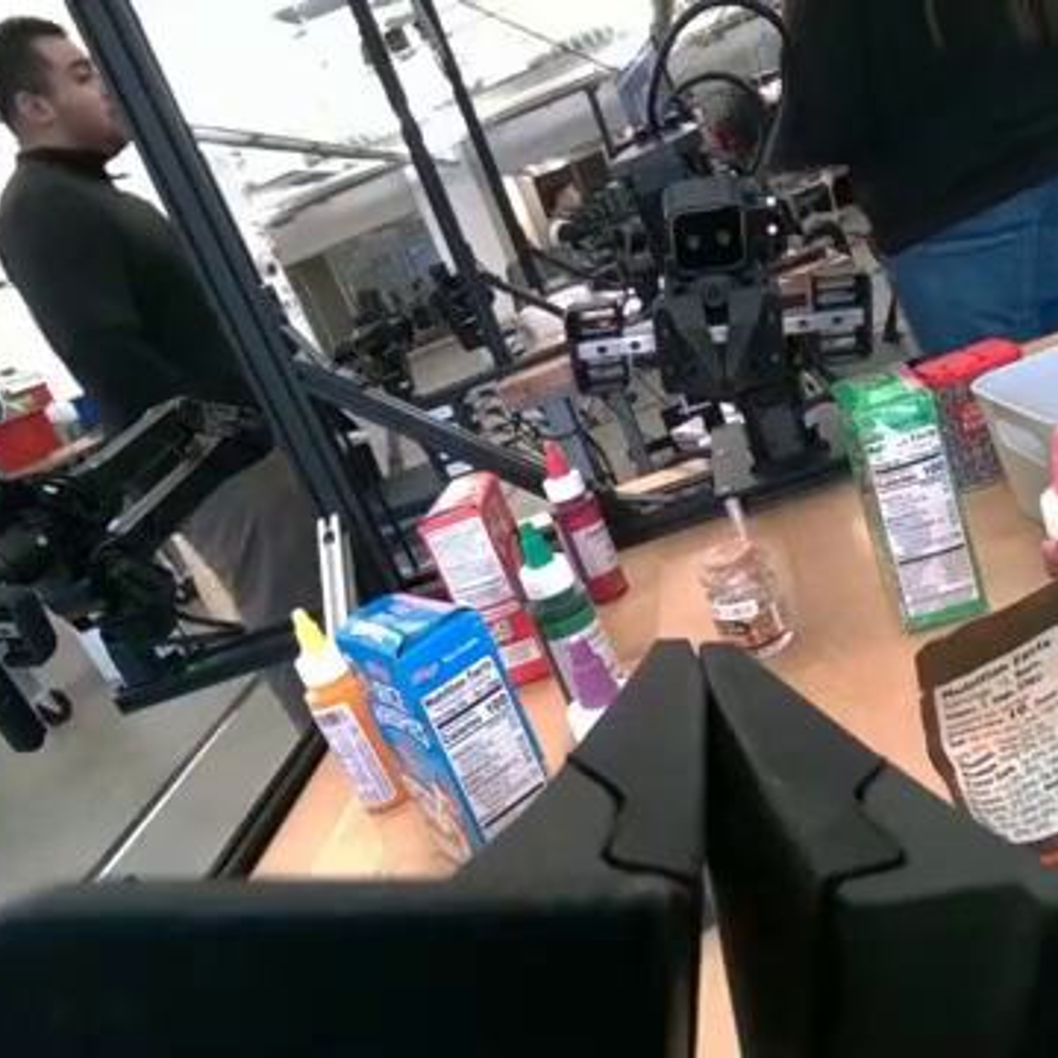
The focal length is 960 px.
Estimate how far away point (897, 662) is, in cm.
47.3
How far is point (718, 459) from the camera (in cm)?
79.5
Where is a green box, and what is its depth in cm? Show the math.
Location: (889, 409)
Endpoints: (866, 510), (954, 486)
Span in pixels = sqrt((954 - 866)^2 + (510 - 486)^2) = 91 px
Real span: about 4.3 cm
Distance from the camera = focal length * real span / span in pixels = 960 * 4.3 / 91 = 45.4 cm
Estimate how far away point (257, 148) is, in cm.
394.8
